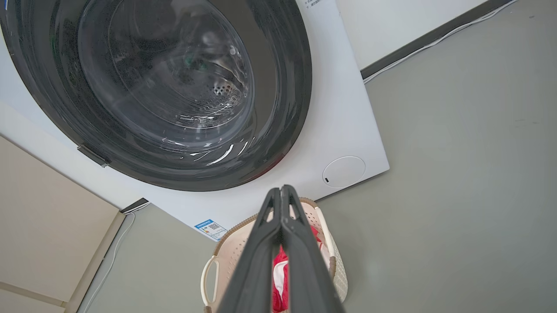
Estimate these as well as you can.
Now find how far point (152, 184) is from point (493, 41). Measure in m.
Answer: 1.131 m
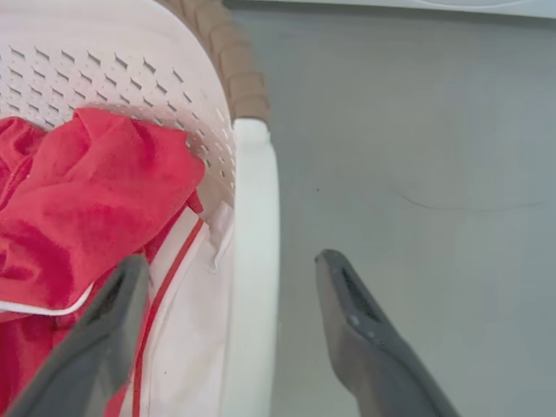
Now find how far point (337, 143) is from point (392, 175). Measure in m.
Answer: 0.036 m
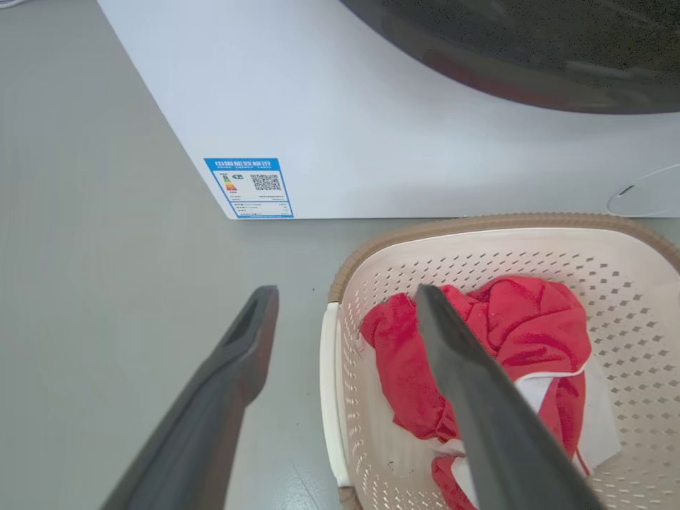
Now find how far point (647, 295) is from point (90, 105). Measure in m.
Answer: 0.789 m
